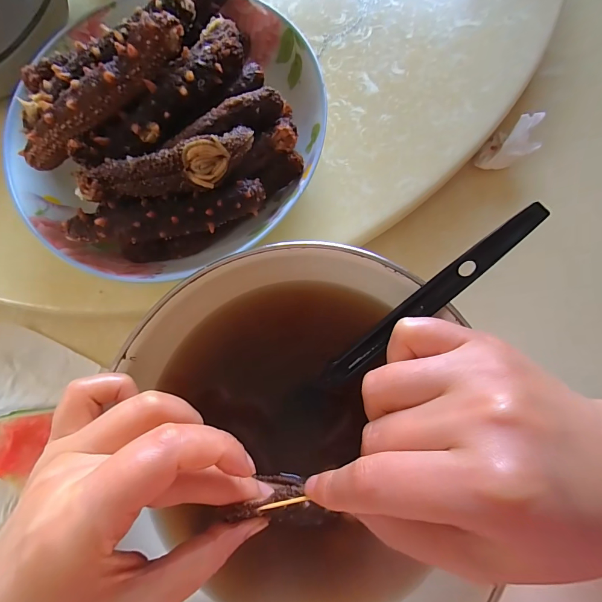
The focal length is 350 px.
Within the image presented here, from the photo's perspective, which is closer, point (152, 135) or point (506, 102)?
point (152, 135)

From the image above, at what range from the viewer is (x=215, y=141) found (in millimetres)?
173

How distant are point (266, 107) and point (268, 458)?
216 mm

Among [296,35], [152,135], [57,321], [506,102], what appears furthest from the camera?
[57,321]

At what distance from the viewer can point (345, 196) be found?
23.3 centimetres

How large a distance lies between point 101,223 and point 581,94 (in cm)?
35.4

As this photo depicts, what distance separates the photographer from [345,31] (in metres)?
0.25

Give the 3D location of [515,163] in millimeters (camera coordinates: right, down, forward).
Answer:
(158, -101, 255)

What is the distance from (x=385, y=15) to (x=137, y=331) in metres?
0.28

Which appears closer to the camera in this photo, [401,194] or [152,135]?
[152,135]

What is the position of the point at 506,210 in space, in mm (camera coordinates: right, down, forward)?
(155, -69, 261)

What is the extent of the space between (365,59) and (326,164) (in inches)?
3.36

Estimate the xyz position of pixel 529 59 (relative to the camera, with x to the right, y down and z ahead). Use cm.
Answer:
(15.8, -16.6, 23.8)

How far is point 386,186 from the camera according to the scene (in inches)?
9.09

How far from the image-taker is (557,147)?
0.26 meters

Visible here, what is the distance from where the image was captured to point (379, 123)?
24.0 centimetres

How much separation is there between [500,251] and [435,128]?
127 mm

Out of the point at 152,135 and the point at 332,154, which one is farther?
the point at 332,154

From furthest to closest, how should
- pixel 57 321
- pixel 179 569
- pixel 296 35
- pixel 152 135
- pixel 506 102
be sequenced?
1. pixel 57 321
2. pixel 506 102
3. pixel 296 35
4. pixel 152 135
5. pixel 179 569

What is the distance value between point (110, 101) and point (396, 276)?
0.17 metres

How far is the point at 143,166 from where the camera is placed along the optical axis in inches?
6.95

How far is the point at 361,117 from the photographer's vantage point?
0.24m

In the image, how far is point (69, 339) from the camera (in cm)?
26.6
